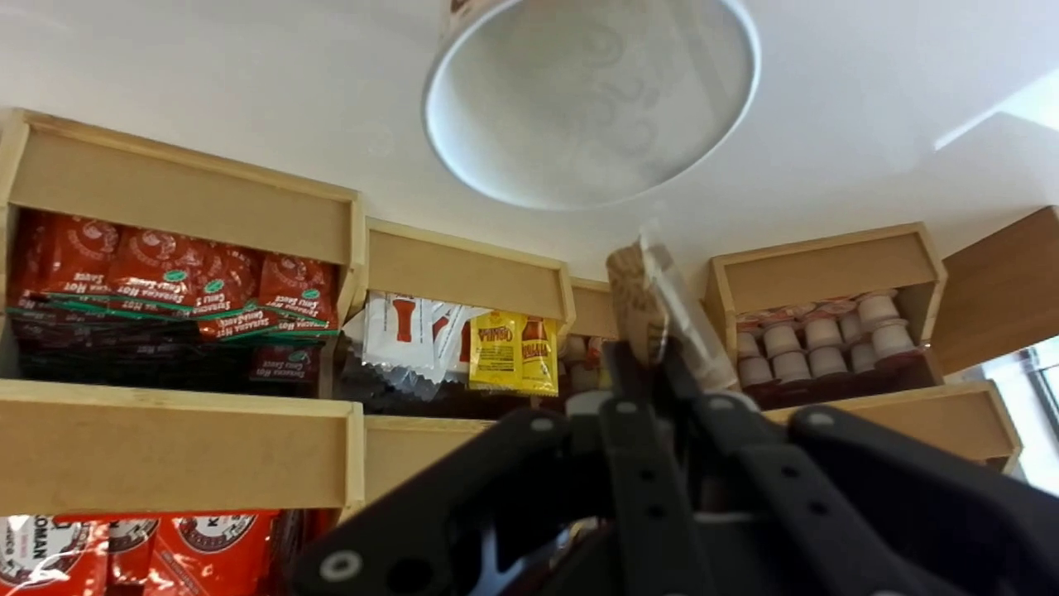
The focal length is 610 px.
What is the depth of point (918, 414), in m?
0.423
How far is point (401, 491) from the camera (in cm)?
10.0
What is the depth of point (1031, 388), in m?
2.063
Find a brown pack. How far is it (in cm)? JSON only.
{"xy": [636, 307], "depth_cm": 16.1}
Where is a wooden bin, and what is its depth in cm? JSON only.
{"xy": [182, 194], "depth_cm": 31.6}
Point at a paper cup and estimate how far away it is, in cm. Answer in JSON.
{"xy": [591, 99], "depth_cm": 21.4}
